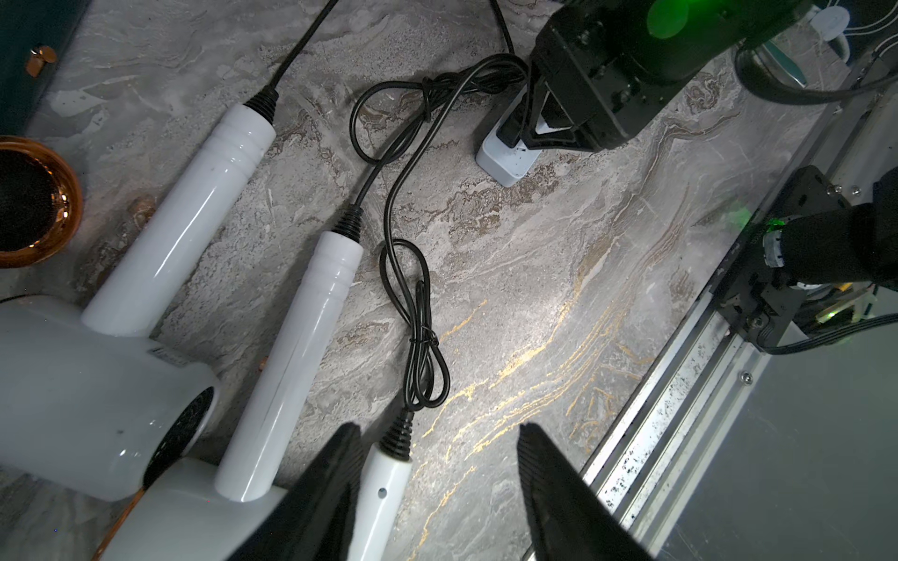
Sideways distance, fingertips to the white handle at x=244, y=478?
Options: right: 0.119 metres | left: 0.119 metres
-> left: 0.119 metres
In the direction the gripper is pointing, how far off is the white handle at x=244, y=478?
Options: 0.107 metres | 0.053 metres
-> 0.053 metres
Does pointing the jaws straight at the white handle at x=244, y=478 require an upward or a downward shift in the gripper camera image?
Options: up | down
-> down
